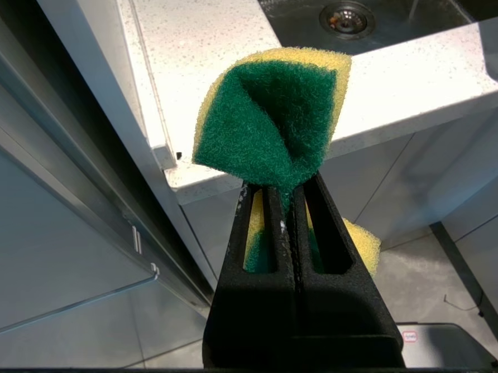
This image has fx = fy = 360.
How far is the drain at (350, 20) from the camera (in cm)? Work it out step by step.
Physical size ≈ 12.0 cm
Endpoints: (319, 20), (375, 20)
Apparent size = 375 - 319 = 56 px
Depth = focal length * physical size / apparent size = 360 * 12.0 / 56 = 77.1 cm
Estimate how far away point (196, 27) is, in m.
0.432
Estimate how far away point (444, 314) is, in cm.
109.9
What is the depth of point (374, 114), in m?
0.374
